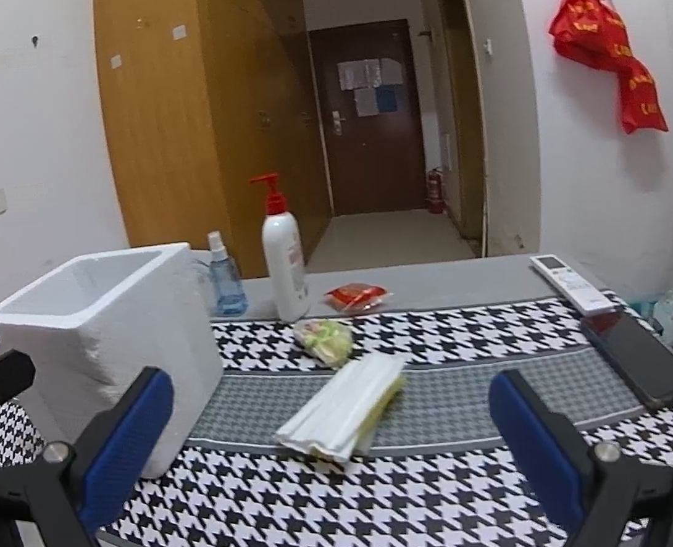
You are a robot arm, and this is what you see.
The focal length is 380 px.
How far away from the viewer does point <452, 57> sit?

238 cm

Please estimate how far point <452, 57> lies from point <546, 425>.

294 cm

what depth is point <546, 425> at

8 cm

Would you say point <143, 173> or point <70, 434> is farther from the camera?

point <143, 173>

